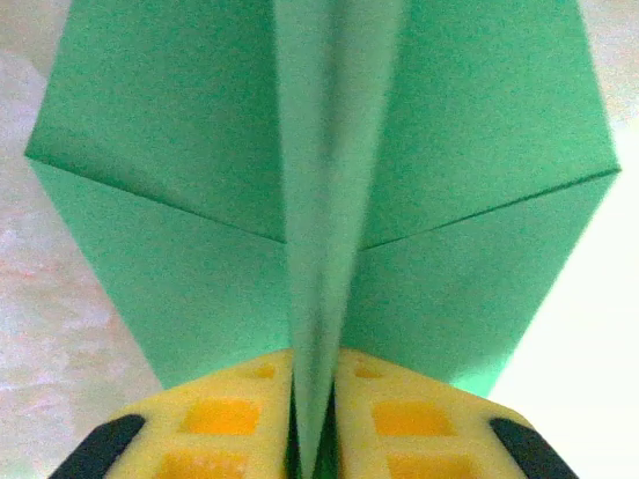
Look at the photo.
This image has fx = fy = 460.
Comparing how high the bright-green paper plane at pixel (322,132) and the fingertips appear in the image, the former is higher.
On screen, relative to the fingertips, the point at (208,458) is lower.
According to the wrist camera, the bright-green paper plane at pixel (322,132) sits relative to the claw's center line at 43 millimeters up.
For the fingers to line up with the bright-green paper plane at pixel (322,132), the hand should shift 1 millimeter right.
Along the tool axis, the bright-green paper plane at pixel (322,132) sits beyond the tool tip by 9 millimeters.
